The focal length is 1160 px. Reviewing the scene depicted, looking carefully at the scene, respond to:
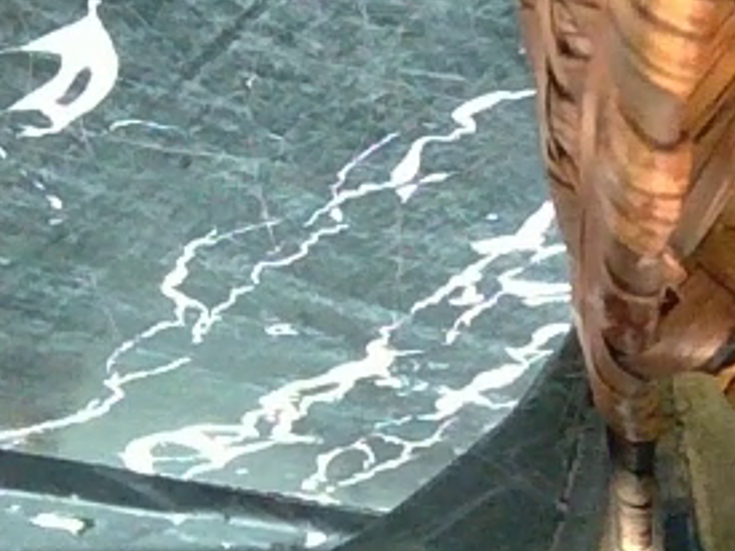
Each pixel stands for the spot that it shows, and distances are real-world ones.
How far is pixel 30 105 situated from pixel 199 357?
9.2cm

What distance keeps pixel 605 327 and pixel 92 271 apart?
141mm

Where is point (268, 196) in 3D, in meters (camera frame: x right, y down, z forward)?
(-0.016, -0.014, 0.208)

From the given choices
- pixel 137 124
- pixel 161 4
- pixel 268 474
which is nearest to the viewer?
pixel 161 4

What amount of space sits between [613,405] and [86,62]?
100 millimetres

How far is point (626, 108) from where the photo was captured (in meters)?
0.082

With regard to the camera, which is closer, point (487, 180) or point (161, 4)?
point (161, 4)

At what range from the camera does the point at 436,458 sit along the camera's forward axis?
0.333m

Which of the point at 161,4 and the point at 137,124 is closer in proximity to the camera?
the point at 161,4

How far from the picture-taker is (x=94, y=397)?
27.8 centimetres

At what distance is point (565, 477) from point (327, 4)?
0.092 meters

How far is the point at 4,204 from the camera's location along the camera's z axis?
0.207 m

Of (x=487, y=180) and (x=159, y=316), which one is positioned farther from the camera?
(x=159, y=316)

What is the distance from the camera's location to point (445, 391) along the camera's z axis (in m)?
0.291

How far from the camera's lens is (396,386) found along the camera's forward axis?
0.940 feet

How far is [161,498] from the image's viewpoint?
14.01 inches

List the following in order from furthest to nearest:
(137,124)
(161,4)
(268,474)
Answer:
(268,474), (137,124), (161,4)

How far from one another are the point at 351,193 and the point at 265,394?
0.090m

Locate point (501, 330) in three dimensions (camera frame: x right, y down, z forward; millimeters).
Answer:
(30, 12, 261)

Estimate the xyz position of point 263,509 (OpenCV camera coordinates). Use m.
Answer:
(-0.029, 0.070, 0.368)

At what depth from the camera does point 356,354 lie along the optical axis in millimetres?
268

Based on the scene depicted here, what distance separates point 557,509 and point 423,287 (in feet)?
0.511

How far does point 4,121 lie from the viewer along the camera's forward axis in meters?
0.187
